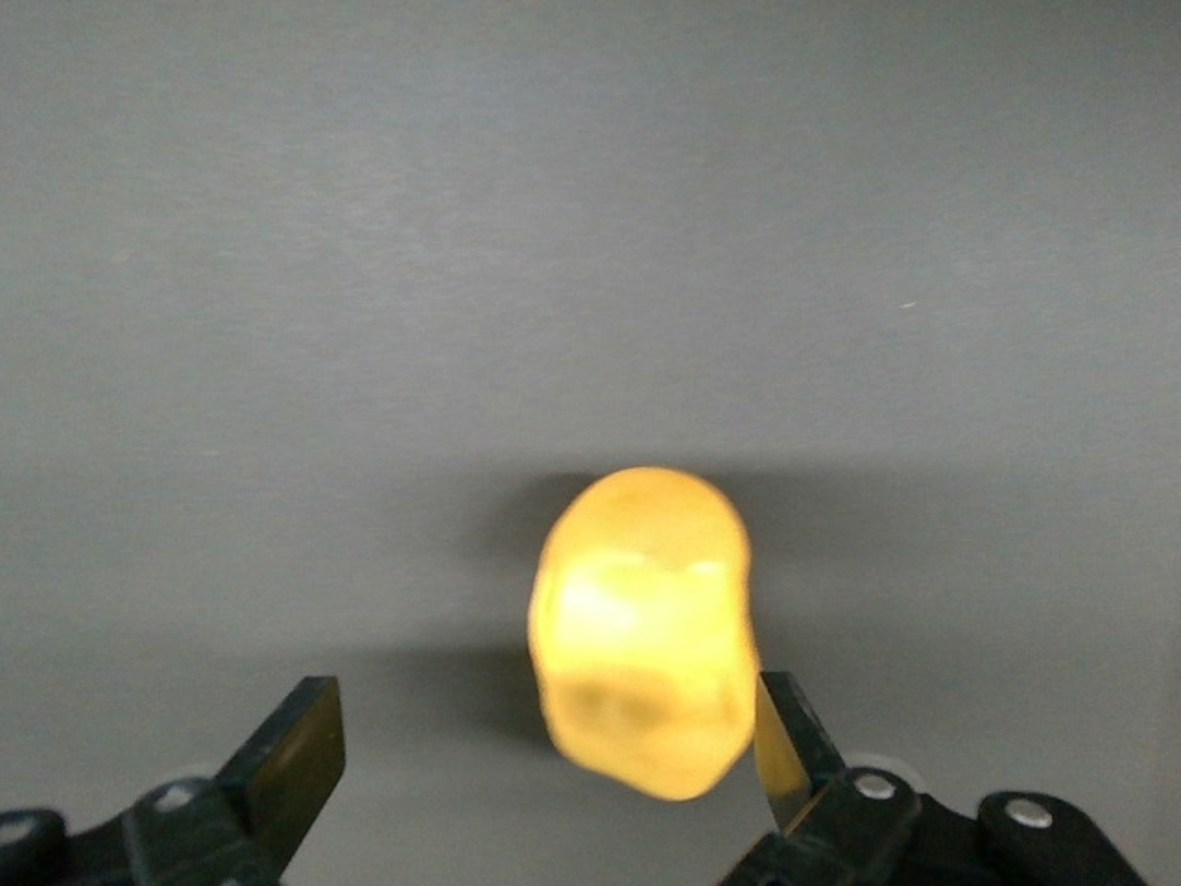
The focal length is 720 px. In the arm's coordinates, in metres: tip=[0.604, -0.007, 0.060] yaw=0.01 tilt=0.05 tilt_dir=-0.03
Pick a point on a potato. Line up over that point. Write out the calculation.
Potato: at (644, 630)
Where the gripper would land: (552, 697)
Gap right in the image ≈ 0.023 m
Gap up in the image ≈ 0.019 m
Image right, in the arm's axes = (cos(yaw), sin(yaw)) = (cos(0.01), sin(0.01)) = (1.000, 0.010)
Image up, in the arm's axes = (-sin(yaw), cos(yaw)) = (-0.010, 1.000)
Move = gap right × image right + gap up × image up = 0.023 × (1.000, 0.010) + 0.019 × (-0.010, 1.000) = (0.023, 0.019) m
New position = tip + move = (0.604, -0.007) + (0.023, 0.019) = (0.627, 0.012) m
Length of the move = √(0.023² + 0.019²) = 0.030 m
Lined up before the move (within 0.02 m)? 0.030 ≥ 0.02, so no
